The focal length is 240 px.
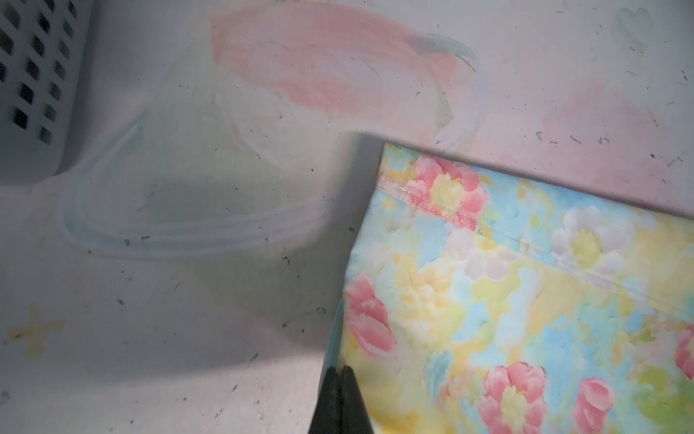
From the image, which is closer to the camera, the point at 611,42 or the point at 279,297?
the point at 279,297

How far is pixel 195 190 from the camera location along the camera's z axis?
0.452ft

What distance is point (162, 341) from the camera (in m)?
0.127

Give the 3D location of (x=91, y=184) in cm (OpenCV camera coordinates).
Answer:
(-13.2, -2.6, 13.0)

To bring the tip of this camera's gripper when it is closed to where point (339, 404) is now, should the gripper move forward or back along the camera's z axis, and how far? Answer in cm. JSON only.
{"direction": "back", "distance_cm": 2.1}

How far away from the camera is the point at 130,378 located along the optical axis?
0.405ft

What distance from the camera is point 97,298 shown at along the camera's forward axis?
0.410ft

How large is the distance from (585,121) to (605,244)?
0.331 feet

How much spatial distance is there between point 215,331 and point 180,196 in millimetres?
72

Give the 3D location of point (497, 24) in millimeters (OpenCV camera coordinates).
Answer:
(120, -149, 185)

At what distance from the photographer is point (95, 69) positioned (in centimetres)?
13.6

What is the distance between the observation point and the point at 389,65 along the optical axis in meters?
0.166

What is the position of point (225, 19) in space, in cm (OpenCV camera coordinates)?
(-7.1, -12.5, 15.1)

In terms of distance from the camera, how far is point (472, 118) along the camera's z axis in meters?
0.172

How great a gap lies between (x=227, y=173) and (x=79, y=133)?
0.258 feet

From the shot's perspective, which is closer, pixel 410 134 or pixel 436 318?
pixel 436 318

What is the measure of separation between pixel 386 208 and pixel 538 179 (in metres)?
0.124

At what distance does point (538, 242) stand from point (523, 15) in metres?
0.173

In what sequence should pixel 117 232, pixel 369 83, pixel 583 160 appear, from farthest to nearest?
pixel 583 160 → pixel 369 83 → pixel 117 232

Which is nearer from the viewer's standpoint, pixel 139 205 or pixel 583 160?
pixel 139 205

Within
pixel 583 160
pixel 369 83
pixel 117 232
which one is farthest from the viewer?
pixel 583 160

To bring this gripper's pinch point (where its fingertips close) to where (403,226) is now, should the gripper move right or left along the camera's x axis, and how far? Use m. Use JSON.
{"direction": "right", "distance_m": 0.036}

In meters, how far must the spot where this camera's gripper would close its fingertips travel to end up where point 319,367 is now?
0.048

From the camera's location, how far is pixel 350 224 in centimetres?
14.9

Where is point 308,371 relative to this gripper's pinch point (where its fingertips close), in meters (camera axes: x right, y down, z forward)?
(-0.016, 0.021, 0.042)

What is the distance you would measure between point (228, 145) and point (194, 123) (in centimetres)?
2.2

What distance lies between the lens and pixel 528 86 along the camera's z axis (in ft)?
0.600
